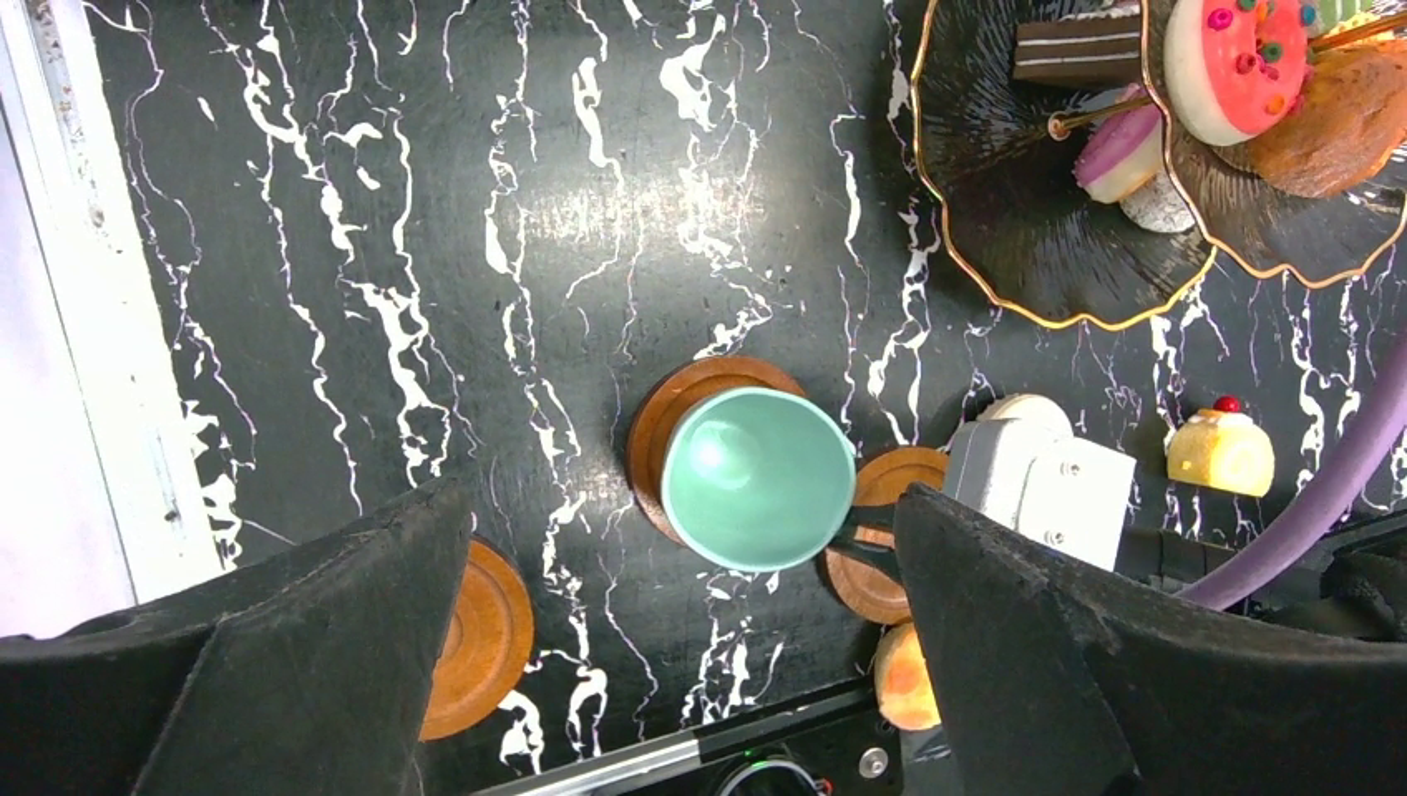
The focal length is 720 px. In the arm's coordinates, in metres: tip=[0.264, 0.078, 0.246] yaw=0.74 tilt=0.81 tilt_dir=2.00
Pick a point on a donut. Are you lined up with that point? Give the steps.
Donut: at (1238, 40)
Where the gripper would land if lowered straight down: (544, 389)
Offset right in the picture ≈ 0.246 m
Offset up in the picture ≈ 0.143 m
Picture right, in the arm's axes = (cos(yaw), sin(yaw)) = (cos(0.74), sin(0.74)) = (0.738, 0.674)
Picture up, in the arm's axes = (-sin(yaw), cos(yaw)) = (-0.674, 0.738)
Move = offset right * picture right + offset up * picture up = 0.246 * (0.738, 0.674) + 0.143 * (-0.674, 0.738) = (0.085, 0.271) m
New position = tip + move = (0.264, 0.078) + (0.085, 0.271) = (0.349, 0.349) m
Distance to move = sqrt(0.085^2 + 0.271^2) = 0.284 m
Lined up (within 0.02 m)? 0.284 >= 0.02, so no
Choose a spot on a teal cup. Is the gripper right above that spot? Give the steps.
Teal cup: at (759, 456)
Where the gripper would land if lowered straight down: (544, 389)
Offset right in the picture ≈ 0.110 m
Offset up in the picture ≈ -0.037 m
Picture right, in the arm's axes = (cos(yaw), sin(yaw)) = (cos(0.74), sin(0.74)) = (0.738, 0.674)
Picture up, in the arm's axes = (-sin(yaw), cos(yaw)) = (-0.674, 0.738)
Move = offset right * picture right + offset up * picture up = 0.110 * (0.738, 0.674) + (-0.037) * (-0.674, 0.738) = (0.106, 0.047) m
New position = tip + move = (0.264, 0.078) + (0.106, 0.047) = (0.370, 0.125) m
Distance to move = sqrt(0.106^2 + 0.047^2) = 0.116 m
Lined up (within 0.02 m)? 0.116 >= 0.02, so no
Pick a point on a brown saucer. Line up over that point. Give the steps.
Brown saucer: at (715, 373)
Where the gripper would land if lowered straight down: (544, 389)
Offset right in the picture ≈ 0.089 m
Offset up in the picture ≈ 0.007 m
Picture right, in the arm's axes = (cos(yaw), sin(yaw)) = (cos(0.74), sin(0.74)) = (0.738, 0.674)
Picture up, in the arm's axes = (-sin(yaw), cos(yaw)) = (-0.674, 0.738)
Move = offset right * picture right + offset up * picture up = 0.089 * (0.738, 0.674) + 0.007 * (-0.674, 0.738) = (0.061, 0.065) m
New position = tip + move = (0.264, 0.078) + (0.061, 0.065) = (0.325, 0.143) m
Distance to move = sqrt(0.061^2 + 0.065^2) = 0.089 m
Lined up already (within 0.02 m)? 0.089 >= 0.02, so no
